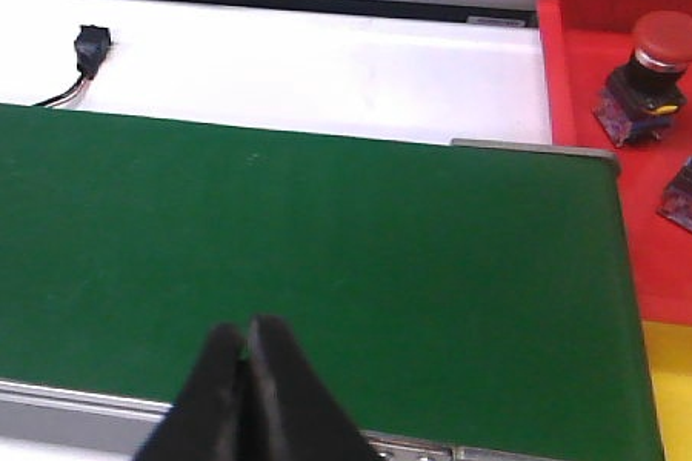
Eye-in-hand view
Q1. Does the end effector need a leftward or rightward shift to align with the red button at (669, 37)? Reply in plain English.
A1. To grasp the red button at (669, 37), the jaws have to slide right.

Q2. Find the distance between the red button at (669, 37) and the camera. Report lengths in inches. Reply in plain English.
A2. The z-distance from the camera to the red button at (669, 37) is 15.9 in.

